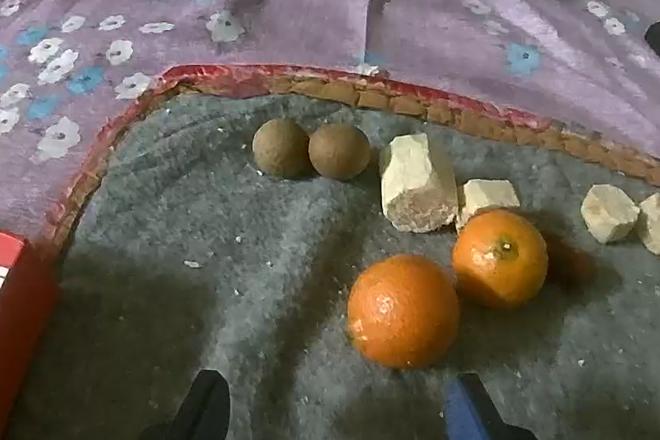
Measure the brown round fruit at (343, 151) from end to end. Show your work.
True span ≈ 2.2 cm
Edges: (309, 151), (369, 151)
Span in pixels = 369 - 309 = 60 px
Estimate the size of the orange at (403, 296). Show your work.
True span ≈ 3.4 cm
Edges: (403, 254), (403, 368)
Span in pixels = 368 - 254 = 114 px
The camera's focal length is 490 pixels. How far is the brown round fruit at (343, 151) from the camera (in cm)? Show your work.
Distance = focal length × true span / span in pixels = 490 × 2.2 / 60 = 18.0 cm
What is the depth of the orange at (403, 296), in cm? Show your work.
Distance = focal length × true span / span in pixels = 490 × 3.4 / 114 = 14.6 cm
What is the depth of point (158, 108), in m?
0.199
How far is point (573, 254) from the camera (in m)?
0.170
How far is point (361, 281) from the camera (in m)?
0.144
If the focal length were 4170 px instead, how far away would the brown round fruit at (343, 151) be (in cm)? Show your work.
Distance = focal length × true span / span in pixels = 4170 × 2.2 / 60 = 152.9 cm
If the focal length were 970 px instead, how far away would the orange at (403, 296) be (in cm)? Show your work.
Distance = focal length × true span / span in pixels = 970 × 3.4 / 114 = 28.9 cm
